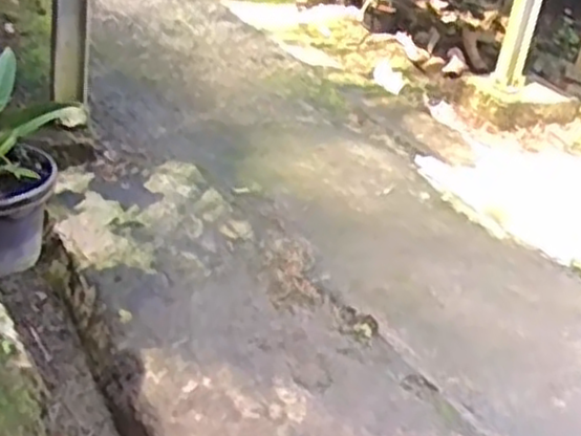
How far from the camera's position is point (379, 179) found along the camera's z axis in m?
2.005

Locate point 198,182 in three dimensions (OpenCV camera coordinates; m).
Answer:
(-0.207, -0.079, 1.818)

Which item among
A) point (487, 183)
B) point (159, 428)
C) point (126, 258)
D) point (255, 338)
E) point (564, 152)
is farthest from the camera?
point (564, 152)

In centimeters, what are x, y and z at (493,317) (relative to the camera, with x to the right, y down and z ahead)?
(36.6, 17.8, 148.6)

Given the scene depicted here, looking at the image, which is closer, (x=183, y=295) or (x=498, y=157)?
(x=183, y=295)

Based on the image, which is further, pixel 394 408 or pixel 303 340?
pixel 303 340

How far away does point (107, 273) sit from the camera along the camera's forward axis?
148.7 cm

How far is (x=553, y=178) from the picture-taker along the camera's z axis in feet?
6.960

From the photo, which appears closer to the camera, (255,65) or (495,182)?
(495,182)

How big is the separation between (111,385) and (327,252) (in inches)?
20.57

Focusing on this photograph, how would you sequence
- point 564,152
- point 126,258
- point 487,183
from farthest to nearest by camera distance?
1. point 564,152
2. point 487,183
3. point 126,258

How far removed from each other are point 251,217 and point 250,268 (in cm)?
18.0

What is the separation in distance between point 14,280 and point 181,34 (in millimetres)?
1407

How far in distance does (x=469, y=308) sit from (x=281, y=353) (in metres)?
0.370

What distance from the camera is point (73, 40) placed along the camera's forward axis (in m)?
1.683

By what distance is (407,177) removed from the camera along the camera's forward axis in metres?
2.037

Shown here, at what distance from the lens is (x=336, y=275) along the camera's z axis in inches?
61.07

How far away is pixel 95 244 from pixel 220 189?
35.6 cm

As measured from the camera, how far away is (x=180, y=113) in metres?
2.152

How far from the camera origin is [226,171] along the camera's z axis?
6.242 ft

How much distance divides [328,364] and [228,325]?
18.7cm

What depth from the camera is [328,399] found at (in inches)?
49.90

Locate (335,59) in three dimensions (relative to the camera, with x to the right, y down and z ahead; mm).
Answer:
(154, -552, 2804)
